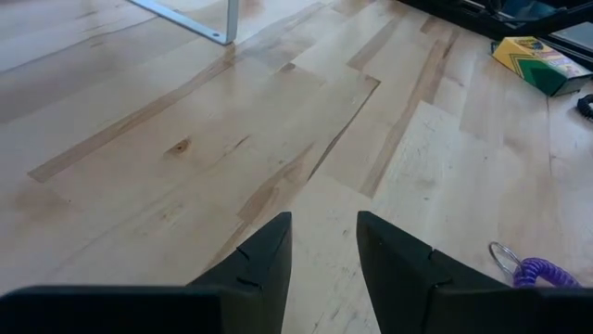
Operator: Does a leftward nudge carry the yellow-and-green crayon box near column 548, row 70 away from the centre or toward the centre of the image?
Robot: toward the centre
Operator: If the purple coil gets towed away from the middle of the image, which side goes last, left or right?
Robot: left
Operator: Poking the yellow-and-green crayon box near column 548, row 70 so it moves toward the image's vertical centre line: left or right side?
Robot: right
